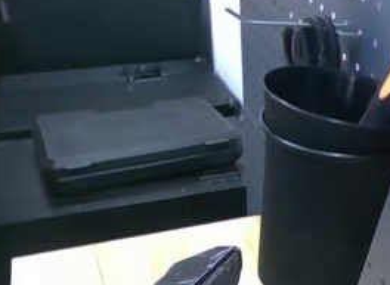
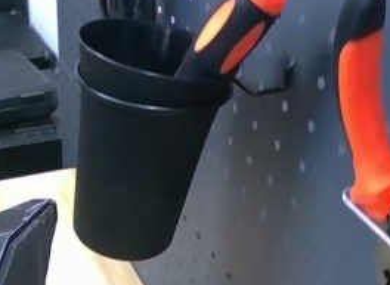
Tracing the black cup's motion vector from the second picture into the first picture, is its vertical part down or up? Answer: down
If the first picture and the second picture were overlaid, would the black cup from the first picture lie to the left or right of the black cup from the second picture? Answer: right
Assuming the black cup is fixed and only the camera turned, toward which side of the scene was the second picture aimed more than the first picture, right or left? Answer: right
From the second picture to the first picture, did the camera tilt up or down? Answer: up
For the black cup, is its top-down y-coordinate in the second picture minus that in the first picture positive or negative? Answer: negative
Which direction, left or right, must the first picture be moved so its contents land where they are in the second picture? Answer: left
